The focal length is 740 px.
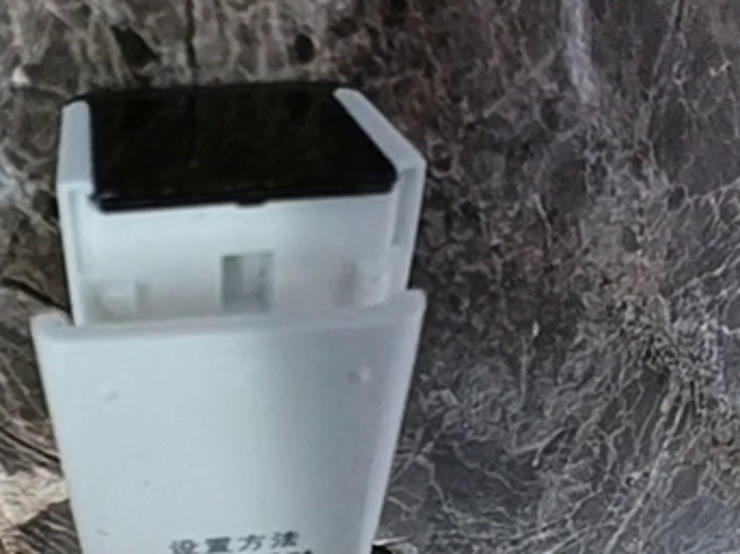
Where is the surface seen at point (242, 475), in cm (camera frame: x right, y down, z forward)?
(-1.1, 1.8, 6.5)

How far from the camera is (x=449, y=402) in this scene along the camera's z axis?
0.356 ft

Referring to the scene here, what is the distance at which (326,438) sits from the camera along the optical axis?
66 millimetres

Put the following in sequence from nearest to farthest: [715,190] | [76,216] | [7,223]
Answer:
[76,216] → [7,223] → [715,190]

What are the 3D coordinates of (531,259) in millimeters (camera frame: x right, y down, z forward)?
(22, -2, 98)

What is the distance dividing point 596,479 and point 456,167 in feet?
0.253

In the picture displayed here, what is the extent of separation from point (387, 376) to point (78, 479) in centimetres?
2.9

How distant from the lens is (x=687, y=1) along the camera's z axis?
84 mm

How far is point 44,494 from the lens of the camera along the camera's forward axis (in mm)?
97

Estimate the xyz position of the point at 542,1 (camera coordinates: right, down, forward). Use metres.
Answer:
(0.020, -0.030, 0.078)

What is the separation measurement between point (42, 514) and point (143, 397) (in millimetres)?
57

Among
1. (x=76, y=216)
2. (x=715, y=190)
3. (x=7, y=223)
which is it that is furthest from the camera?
(x=715, y=190)

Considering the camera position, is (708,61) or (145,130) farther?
(708,61)

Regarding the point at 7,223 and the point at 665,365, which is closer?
the point at 7,223

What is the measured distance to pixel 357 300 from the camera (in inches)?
2.49

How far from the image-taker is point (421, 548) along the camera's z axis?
130 mm

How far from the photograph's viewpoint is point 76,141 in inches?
2.35

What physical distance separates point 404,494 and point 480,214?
0.169ft

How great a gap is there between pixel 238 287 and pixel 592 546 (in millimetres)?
122

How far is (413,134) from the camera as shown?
8.3 centimetres

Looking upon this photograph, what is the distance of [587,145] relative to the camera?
0.091 m
